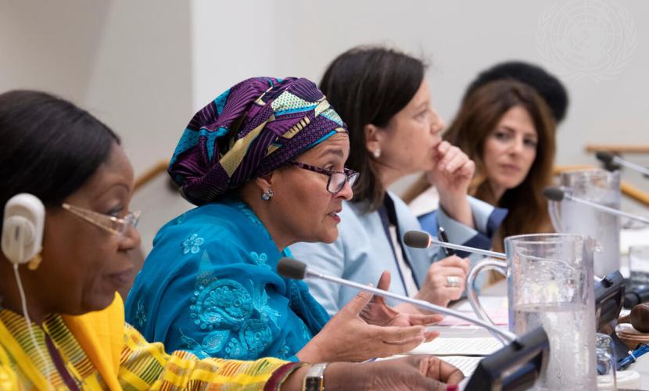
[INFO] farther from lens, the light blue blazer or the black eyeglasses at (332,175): the light blue blazer
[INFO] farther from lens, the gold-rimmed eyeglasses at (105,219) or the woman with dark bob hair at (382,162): the woman with dark bob hair
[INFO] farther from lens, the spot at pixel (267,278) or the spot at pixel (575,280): the spot at pixel (267,278)
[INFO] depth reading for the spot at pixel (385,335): 1.89 m
